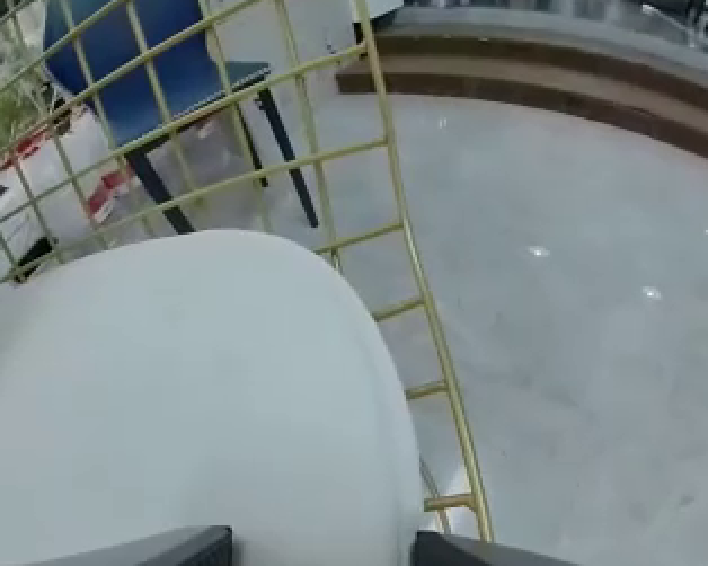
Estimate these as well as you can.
Need depth of the point at 280,177 from the camera. I need it in m.

1.20

Which one is farther, camera-wise: the point at 201,172 or the point at 273,217?

point at 201,172

How far does the camera sit from the point at 183,84 (m)?

0.81

distance from camera to the point at 325,122 (m)?

1.45

